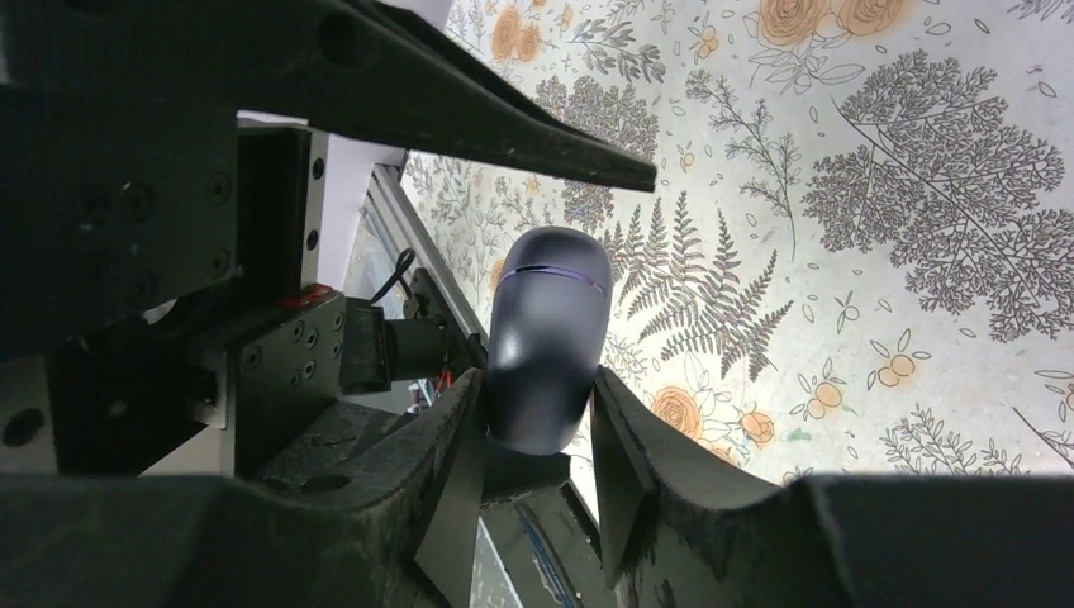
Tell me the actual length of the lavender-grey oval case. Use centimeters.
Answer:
about 6 cm
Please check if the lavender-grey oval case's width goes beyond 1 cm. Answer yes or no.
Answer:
yes
